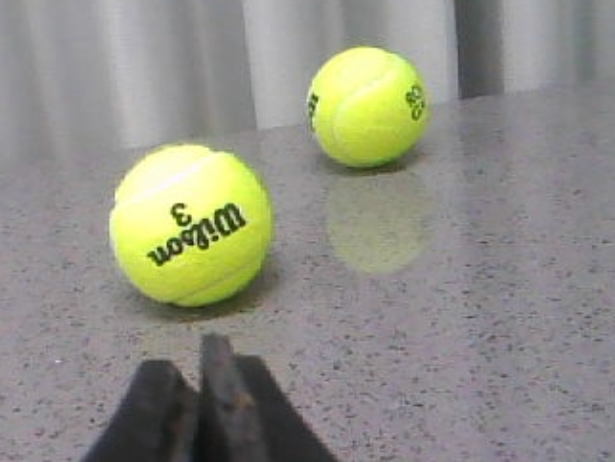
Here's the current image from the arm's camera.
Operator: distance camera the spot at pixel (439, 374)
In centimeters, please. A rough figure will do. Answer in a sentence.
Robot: From the viewpoint of this photo, the spot at pixel (439, 374) is 33 cm away.
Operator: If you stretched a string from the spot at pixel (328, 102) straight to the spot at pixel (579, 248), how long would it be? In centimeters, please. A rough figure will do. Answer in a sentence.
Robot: Measured in 3D, the distance from the spot at pixel (328, 102) to the spot at pixel (579, 248) is 17 cm.
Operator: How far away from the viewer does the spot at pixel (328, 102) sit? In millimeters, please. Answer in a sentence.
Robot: In this image, the depth of the spot at pixel (328, 102) is roughly 525 mm.
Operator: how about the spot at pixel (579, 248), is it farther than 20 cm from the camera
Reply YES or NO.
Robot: YES
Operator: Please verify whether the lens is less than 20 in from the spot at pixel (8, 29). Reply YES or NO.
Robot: NO
